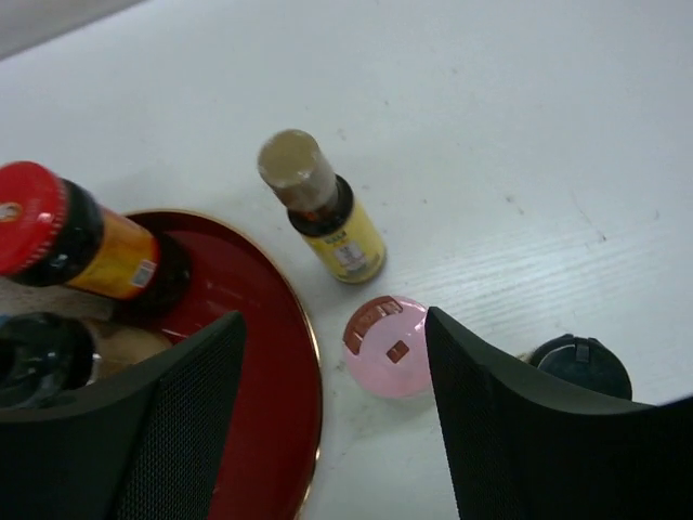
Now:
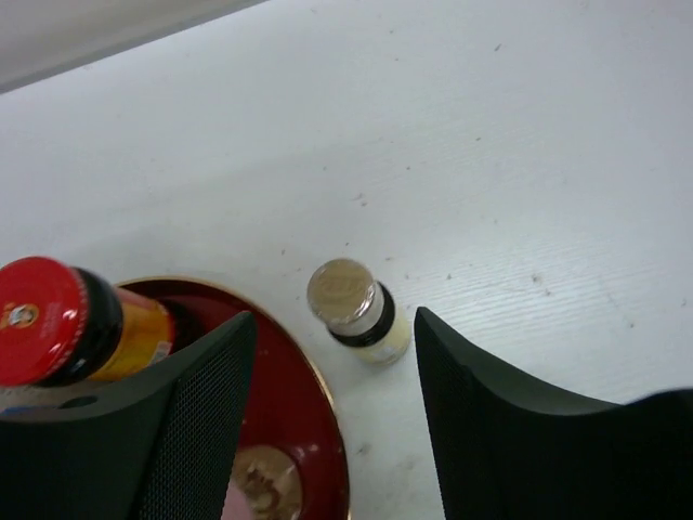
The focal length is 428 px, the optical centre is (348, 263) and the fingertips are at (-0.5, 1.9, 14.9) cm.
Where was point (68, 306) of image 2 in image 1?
[46, 207]
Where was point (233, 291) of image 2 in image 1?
[220, 221]
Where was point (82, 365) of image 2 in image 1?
[65, 260]
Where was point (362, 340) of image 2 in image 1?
[319, 226]
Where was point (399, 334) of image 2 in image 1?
[367, 240]
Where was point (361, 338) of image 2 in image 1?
[318, 224]
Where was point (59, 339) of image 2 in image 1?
[34, 236]
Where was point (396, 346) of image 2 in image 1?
[366, 252]
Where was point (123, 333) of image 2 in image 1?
[104, 241]
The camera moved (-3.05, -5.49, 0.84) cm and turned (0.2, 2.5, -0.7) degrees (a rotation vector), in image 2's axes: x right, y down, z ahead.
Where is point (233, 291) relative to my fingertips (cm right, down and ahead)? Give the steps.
In image 1: (220, 221)
Lens distortion: small
Corrected for the turn = (220, 221) rotated by (-0.2, -2.5, 0.7) degrees = (200, 220)
Shift in y = 220 − 291 = -71 px
Pixels from centre = 220 − 263 = -43 px
Depth = (focal length × move down − pixels from centre × move ahead) / shift = (428 × (-5.49) − (-43) × 0.84) / (-71) = (-2349.72 − (-36.12)) / (-71) = -2313.6 / (-71) = 32.6 cm
Right of the camera = (x − centre x) × depth / focal length = (233 − 348) × 32.6 / 428 = -8.8 cm
Down from the camera = (y − centre y) × depth / focal length = (291 − 263) × 32.6 / 428 = 2.1 cm
From the fingertips = (right, down, depth) − fingertips = (-8.8, 2.1, 32.6) − (-0.5, 1.9, 14.9) = (-8.3, 0.2, 17.7) cm
Would closing now pinch that exact spot? no
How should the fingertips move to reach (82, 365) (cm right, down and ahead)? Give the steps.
In image 1: (65, 260)
Lens distortion: small
Corrected for the turn = (65, 260) rotated by (-0.2, -2.5, 0.7) degrees = (37, 258)
Shift in y = 258 − 365 = -107 px
Pixels from centre = 258 − 263 = -5 px
Depth = (focal length × move down − pixels from centre × move ahead) / shift = (428 × (-5.49) − (-5) × 0.84) / (-107) = (-2349.72 − (-4.2)) / (-107) = -2345.52 / (-107) = 21.9 cm
Right of the camera ≈ -13.8 cm
Down from the camera ≈ 5.3 cm
From the fingertips = (right, down, depth) − fingertips = (-13.8, 5.3, 21.9) − (-0.5, 1.9, 14.9) = (-13.3, 3.4, 7.0) cm
Would closing now pinch that exact spot? no
